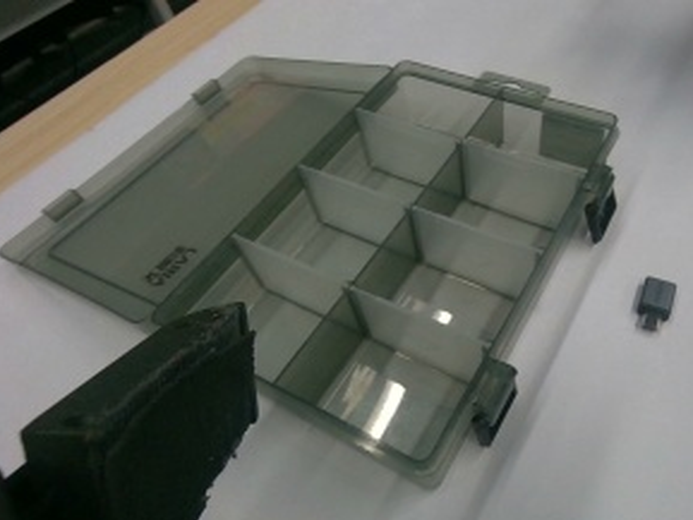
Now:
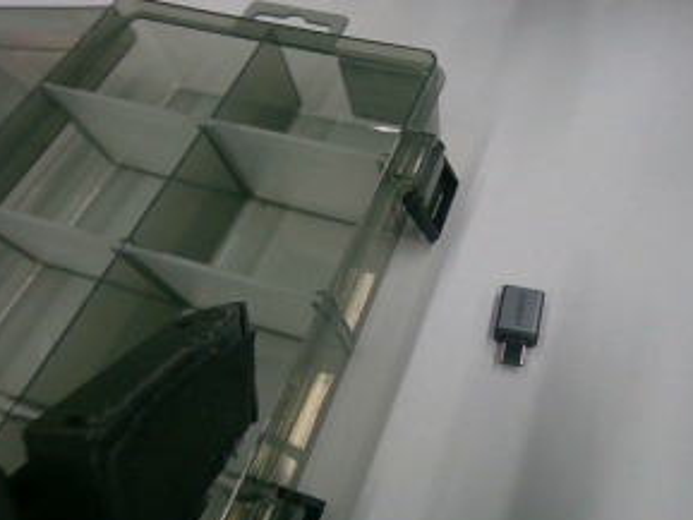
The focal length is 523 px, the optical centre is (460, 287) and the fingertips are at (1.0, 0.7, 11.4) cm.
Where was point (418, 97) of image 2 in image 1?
[597, 144]
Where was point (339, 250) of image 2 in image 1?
[528, 241]
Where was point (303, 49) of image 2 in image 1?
[519, 104]
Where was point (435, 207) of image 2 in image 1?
[601, 219]
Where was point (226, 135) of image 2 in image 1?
[471, 151]
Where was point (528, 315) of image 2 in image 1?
[664, 297]
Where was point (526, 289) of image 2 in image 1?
[664, 281]
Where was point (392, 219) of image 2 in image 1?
[572, 219]
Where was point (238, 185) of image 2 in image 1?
[461, 189]
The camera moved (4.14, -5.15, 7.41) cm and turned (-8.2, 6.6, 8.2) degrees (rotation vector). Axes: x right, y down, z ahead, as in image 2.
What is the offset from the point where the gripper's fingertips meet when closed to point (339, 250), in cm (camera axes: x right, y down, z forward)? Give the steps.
Same point in image 1: (528, 241)
Lens distortion: small
With the camera's turn undone = (528, 241) rotated by (8.2, -6.6, -8.2) degrees = (456, 160)
Shift in x = 456 - 339 = 117 px
Pixels from centre = 456 - 460 = -4 px
Depth = (focal length × move right - pixels from centre × move ahead) / shift = (523 × 4.14 - (-4) × 7.41) / 117 = (2165.22 - (-29.64)) / 117 = 2194.86 / 117 = 18.8 cm
Right of the camera = (x - centre x) × depth / focal length = (339 - 460) × 18.8 / 523 = -4.3 cm
Down from the camera = (y - centre y) × depth / focal length = (250 - 287) × 18.8 / 523 = -1.3 cm
From the fingertips = (right, down, depth) - fingertips = (-4.3, -1.3, 18.8) - (1.0, 0.7, 11.4) = (-5.3, -2.0, 7.4) cm
Would closing now pinch that exact spot? no
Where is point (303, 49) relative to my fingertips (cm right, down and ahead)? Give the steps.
Same point in image 1: (519, 104)
Lens distortion: small
With the camera's turn undone = (519, 104) rotated by (8.2, -6.6, -8.2) degrees = (427, 13)
Shift in x = 427 - 303 = 124 px
Pixels from centre = 427 - 460 = -33 px
Depth = (focal length × move right - pixels from centre × move ahead) / shift = (523 × 4.14 - (-33) × 7.41) / 124 = (2165.22 - (-244.53)) / 124 = 2409.75 / 124 = 19.4 cm
Right of the camera = (x - centre x) × depth / focal length = (303 - 460) × 19.4 / 523 = -5.8 cm
Down from the camera = (y - centre y) × depth / focal length = (49 - 287) × 19.4 / 523 = -8.8 cm
From the fingertips = (right, down, depth) - fingertips = (-5.8, -8.8, 19.4) - (1.0, 0.7, 11.4) = (-6.8, -9.5, 8.0) cm
Would closing now pinch that exact spot? no
